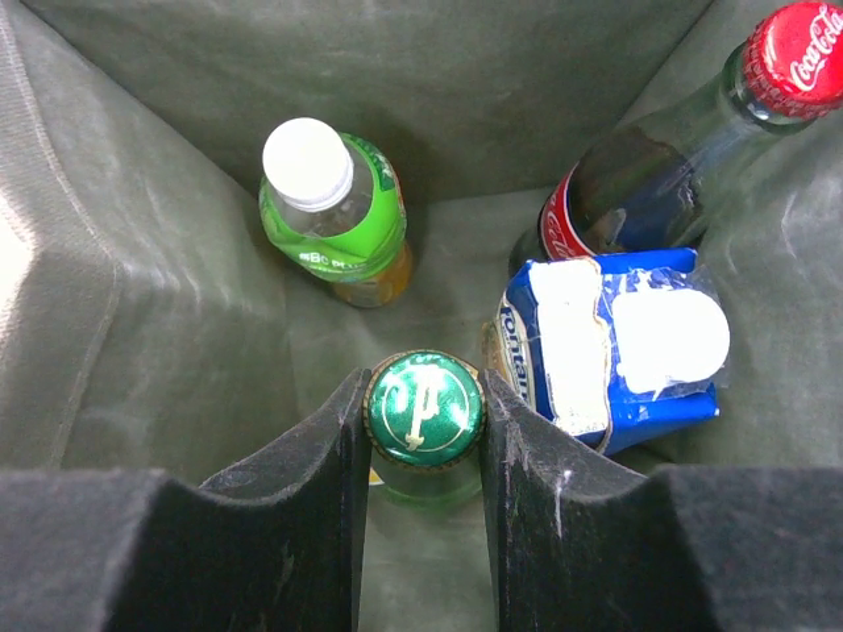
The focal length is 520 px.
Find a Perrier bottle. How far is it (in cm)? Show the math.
Pixel: (423, 407)
Edges: (366, 427), (482, 427)
Span in pixels = 482 - 366 = 116 px
True span ≈ 2.5 cm
Depth = focal length * true span / span in pixels = 520 * 2.5 / 116 = 11.2 cm
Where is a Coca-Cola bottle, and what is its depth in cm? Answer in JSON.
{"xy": [646, 190], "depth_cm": 20.5}
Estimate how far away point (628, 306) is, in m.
0.166
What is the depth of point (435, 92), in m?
0.232
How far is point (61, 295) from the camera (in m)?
0.120
